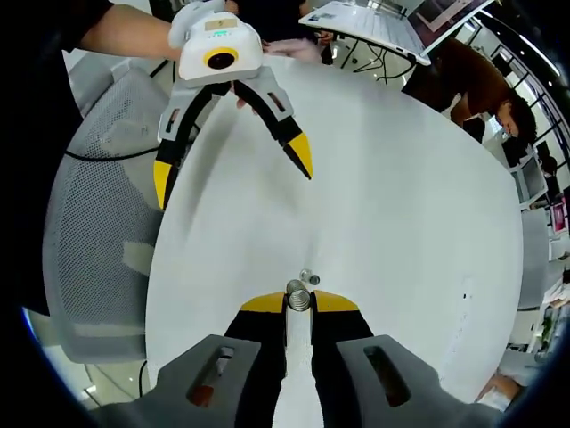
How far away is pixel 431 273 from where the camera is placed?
0.251 metres

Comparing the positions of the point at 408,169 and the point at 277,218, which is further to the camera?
the point at 408,169

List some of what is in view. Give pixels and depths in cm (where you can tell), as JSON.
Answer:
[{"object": "pin", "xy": [307, 276]}, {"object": "spring", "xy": [298, 297], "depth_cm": 11.4}]

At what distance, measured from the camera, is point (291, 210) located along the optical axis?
258 millimetres

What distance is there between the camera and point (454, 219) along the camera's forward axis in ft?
0.938

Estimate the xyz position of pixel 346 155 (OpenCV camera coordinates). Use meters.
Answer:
(0.087, -0.090, 0.292)

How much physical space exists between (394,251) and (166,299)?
1.140 feet

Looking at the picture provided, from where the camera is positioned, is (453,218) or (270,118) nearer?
(270,118)

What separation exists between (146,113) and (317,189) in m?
0.286

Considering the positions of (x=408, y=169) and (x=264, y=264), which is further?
(x=408, y=169)

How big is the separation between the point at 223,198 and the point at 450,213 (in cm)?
42.3

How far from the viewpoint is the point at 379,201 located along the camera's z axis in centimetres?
27.6

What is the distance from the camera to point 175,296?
8.19 inches

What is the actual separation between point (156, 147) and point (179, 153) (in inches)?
4.83

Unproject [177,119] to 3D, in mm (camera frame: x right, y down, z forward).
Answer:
(-110, -87, 141)

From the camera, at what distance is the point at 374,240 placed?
0.258m

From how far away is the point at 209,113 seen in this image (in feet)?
0.976

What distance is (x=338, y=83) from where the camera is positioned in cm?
34.9
